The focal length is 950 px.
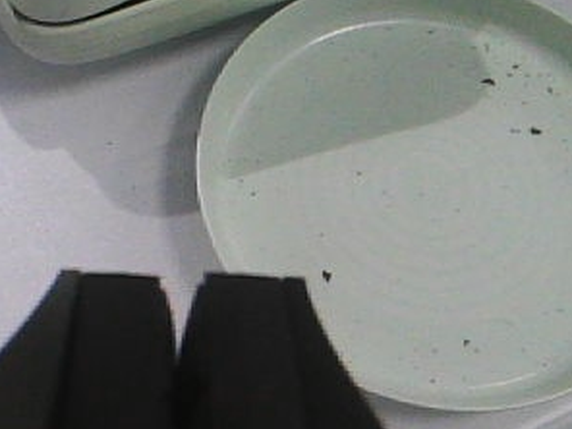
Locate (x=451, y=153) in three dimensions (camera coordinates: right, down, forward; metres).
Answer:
(0.068, -0.026, 0.405)

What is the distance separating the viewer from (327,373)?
0.326 feet

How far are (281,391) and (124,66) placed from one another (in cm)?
33.6

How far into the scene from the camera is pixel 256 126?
0.401 m

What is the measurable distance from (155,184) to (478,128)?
13.8cm

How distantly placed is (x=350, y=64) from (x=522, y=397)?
0.501 feet

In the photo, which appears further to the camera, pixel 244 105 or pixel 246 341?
pixel 244 105

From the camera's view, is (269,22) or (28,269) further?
(269,22)

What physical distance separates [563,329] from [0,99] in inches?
9.63

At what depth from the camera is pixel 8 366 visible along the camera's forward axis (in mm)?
91

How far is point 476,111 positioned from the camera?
0.415 meters

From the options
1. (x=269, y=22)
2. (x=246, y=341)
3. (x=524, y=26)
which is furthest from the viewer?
(x=524, y=26)

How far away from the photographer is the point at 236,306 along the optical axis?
109 mm

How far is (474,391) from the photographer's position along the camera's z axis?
0.363m

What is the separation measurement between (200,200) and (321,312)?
0.207ft

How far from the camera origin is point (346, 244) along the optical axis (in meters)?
0.384

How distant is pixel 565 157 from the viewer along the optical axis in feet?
1.341

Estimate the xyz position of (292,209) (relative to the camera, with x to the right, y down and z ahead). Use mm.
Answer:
(3, -2, 387)

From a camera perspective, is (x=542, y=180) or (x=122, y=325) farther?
(x=542, y=180)

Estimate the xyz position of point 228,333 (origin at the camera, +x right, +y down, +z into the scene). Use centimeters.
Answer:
(-0.6, 1.3, 10.3)

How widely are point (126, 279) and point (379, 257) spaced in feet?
0.899

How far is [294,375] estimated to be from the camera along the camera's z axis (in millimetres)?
97

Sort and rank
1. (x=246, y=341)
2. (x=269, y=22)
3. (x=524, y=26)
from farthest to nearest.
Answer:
(x=524, y=26) → (x=269, y=22) → (x=246, y=341)
